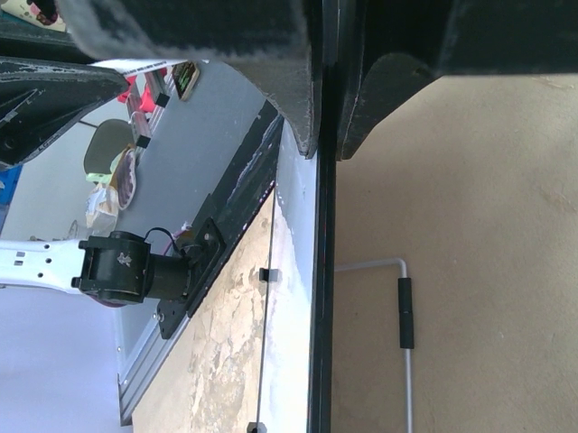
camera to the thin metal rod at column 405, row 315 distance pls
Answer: About 29.6 centimeters.
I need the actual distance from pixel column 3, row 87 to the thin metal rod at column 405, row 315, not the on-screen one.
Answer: Close to 28.3 centimeters.
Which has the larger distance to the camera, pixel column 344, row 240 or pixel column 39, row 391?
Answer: I think pixel column 39, row 391.
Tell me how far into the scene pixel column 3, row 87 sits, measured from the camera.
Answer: That's 17.9 centimeters.
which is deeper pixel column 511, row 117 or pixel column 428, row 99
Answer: Pixel column 428, row 99 is the farther one.
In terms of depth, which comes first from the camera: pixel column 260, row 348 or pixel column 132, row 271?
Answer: Pixel column 260, row 348, by the look of it.
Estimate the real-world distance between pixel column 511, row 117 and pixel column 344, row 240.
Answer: The distance is about 17.3 centimeters.
